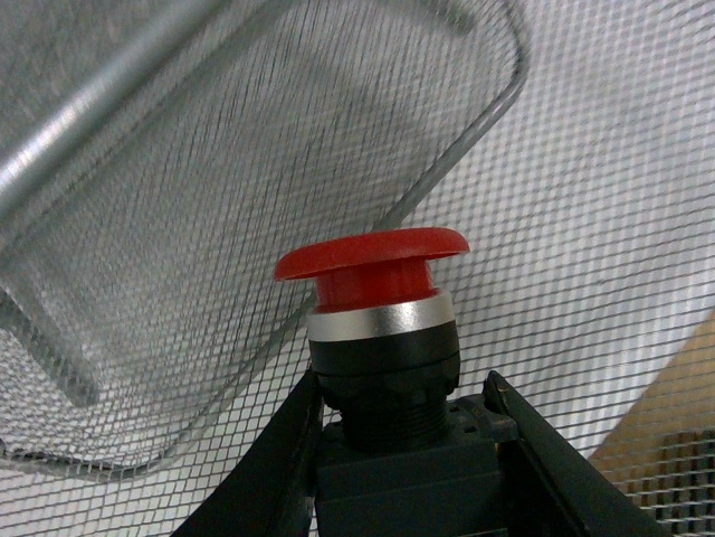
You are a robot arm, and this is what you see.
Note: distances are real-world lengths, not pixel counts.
How far is the spot at (491, 393) located from the spot at (599, 484)?
=> About 0.027 m.
How far is the spot at (475, 446) located from the button near (374, 291)?
=> About 0.032 m.
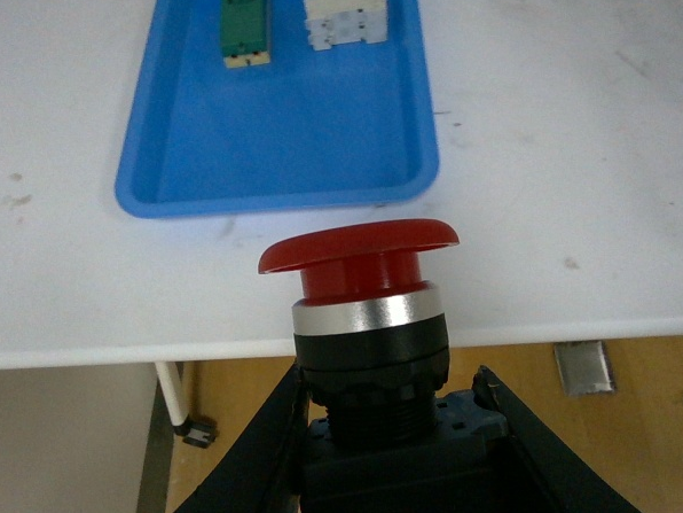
How far is the blue tray near (277, 123) located from the button near (361, 286)?
=> About 0.373 m.
How far is the spot at (205, 262) located from the spot at (358, 388)?
=> About 0.317 m.
